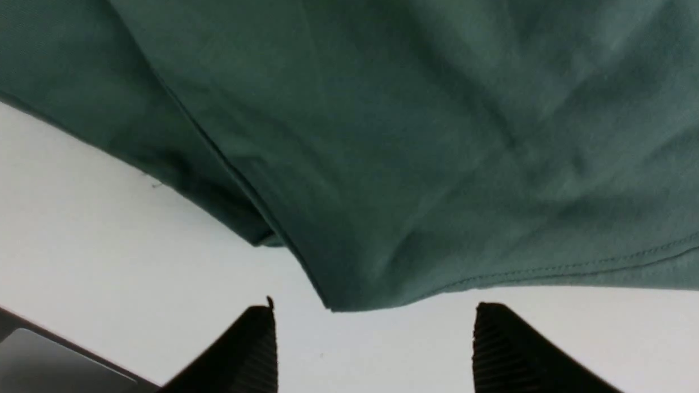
The spot at 135,210 has a depth from the camera of 19.4 cm.
From where the picture was taken, the spot at 369,170 is about 17.3 cm away.
The picture puts the spot at 441,184 at a depth of 17.2 cm.
